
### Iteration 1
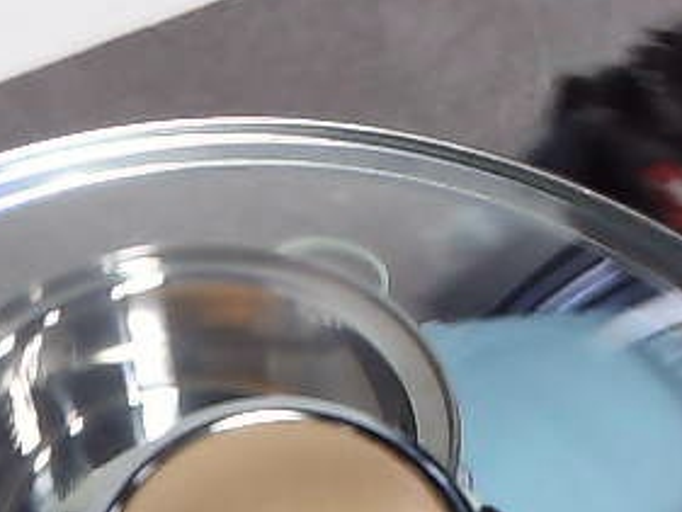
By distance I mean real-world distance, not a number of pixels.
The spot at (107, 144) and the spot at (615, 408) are 48.7 cm apart.
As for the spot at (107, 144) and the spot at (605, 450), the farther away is the spot at (605, 450).
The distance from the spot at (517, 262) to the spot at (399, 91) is 70.4 cm.

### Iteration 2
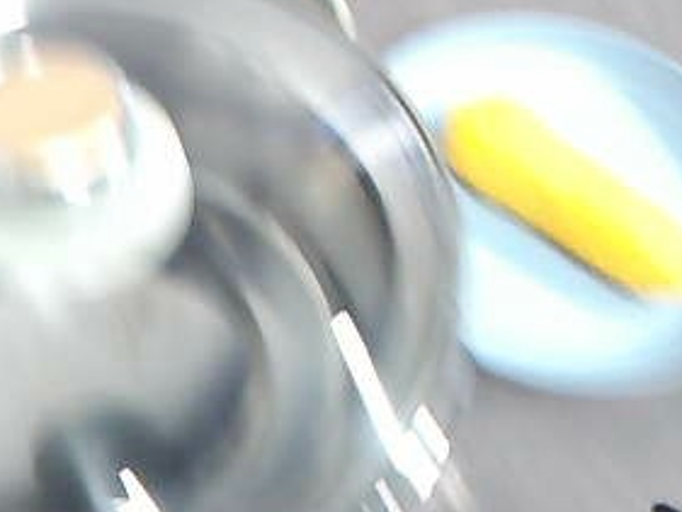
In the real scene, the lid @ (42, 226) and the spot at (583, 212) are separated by 26.7 cm, point to point.
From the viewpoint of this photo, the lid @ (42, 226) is 28.7 cm away.
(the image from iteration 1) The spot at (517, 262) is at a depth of 21.8 cm.
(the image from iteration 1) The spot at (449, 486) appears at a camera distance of 10.9 cm.
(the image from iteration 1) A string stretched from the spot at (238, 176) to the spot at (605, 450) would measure 45.9 cm.
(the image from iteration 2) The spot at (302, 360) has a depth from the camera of 41.8 cm.
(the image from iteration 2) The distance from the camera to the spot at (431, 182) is 35.5 cm.
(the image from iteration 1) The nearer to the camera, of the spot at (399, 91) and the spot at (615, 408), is the spot at (615, 408).
